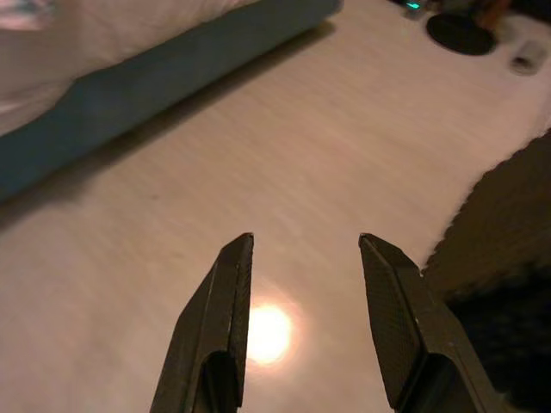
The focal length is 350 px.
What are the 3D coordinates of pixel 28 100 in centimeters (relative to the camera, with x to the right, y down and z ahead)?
(-47.6, -19.6, 67.6)

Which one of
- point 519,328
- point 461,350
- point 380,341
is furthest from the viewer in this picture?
point 519,328

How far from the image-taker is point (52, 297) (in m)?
0.779

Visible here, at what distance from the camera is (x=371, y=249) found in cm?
9.9

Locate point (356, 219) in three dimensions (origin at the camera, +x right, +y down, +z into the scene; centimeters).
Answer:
(20.5, 4.6, 88.9)

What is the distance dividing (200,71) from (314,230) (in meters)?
0.542

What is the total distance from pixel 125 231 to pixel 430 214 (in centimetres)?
76.4

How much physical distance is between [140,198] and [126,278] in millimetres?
207

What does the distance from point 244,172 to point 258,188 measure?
0.212ft

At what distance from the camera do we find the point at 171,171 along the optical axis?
3.102ft

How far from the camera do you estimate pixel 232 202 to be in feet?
2.951

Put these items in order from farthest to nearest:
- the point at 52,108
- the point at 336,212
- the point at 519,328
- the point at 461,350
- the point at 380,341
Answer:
the point at 336,212
the point at 52,108
the point at 519,328
the point at 380,341
the point at 461,350

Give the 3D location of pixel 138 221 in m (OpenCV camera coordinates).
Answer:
(-0.336, 0.049, 0.859)

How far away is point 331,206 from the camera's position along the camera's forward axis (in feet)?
2.984

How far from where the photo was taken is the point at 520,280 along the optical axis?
0.467 m

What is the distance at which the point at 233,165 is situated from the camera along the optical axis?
3.182 ft

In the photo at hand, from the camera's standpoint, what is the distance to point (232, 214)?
87.8 centimetres

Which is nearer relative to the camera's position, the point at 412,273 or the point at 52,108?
the point at 412,273

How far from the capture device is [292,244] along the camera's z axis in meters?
0.843

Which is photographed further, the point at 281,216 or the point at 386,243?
the point at 281,216

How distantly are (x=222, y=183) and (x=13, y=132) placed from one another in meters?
0.459

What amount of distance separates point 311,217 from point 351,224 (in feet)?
0.336
